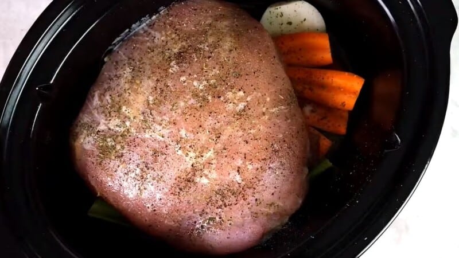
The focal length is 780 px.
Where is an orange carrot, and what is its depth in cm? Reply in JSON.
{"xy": [326, 86], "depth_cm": 59.6}
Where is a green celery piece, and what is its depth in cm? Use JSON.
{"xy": [106, 212], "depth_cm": 58.4}
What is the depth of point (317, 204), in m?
0.573
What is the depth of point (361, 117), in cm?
60.1
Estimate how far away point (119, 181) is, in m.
0.558
